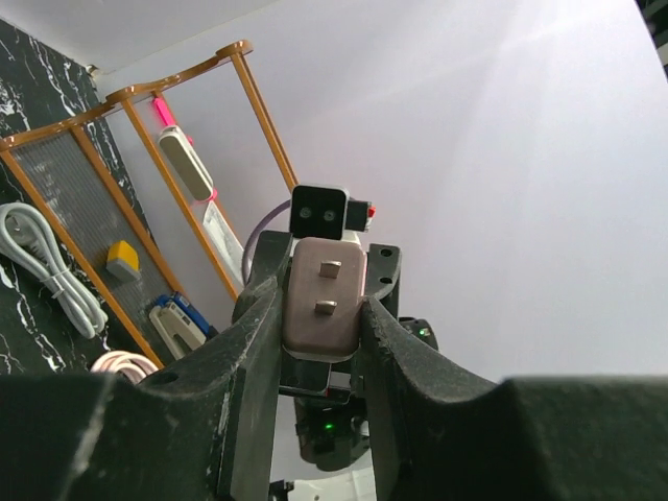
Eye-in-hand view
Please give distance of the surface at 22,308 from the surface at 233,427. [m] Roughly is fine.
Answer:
Around 0.45 m.
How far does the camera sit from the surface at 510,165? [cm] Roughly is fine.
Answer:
Around 75 cm.
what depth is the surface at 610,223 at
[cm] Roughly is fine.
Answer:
Around 74 cm.
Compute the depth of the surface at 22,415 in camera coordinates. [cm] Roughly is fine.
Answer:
Around 3 cm.
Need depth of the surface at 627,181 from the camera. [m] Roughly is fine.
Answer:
Around 0.73 m.
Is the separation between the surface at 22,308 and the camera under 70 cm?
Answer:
Yes.
